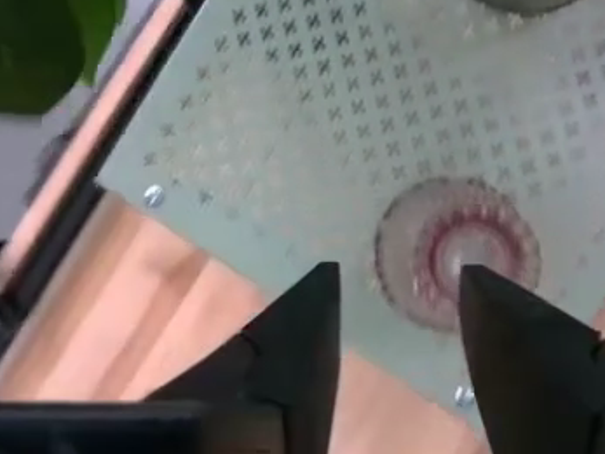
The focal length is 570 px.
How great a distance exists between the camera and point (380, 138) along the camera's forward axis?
260mm

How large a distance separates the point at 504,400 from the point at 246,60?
22.1cm

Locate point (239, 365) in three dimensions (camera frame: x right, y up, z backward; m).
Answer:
(-0.007, -0.016, -0.069)

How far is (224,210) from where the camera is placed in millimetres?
271

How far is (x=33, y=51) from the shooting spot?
0.10m

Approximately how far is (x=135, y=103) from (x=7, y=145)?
114.6 cm

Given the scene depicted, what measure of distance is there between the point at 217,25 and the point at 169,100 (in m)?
0.04

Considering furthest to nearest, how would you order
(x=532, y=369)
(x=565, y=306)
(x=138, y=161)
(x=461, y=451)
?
(x=461, y=451) > (x=138, y=161) > (x=565, y=306) > (x=532, y=369)

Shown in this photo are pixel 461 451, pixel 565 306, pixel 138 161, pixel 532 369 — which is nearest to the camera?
pixel 532 369

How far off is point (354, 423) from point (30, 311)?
10.16 inches

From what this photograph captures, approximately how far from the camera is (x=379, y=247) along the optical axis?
0.850 feet

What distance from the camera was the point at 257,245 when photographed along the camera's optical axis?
26.9cm

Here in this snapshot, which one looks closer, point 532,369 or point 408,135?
point 532,369

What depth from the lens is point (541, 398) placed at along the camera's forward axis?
70 mm

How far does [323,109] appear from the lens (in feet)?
0.87

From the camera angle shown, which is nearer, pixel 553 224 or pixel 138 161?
pixel 553 224

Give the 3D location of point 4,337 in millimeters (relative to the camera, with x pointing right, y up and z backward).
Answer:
(-221, -82, -444)

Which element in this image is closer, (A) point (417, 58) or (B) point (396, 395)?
(A) point (417, 58)

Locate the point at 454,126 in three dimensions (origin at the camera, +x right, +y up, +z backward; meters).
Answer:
(0.070, 0.046, -0.254)

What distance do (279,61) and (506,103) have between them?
108 millimetres

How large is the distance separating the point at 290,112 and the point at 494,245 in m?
0.11

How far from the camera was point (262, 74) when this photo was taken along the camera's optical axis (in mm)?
268

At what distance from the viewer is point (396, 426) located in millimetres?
407
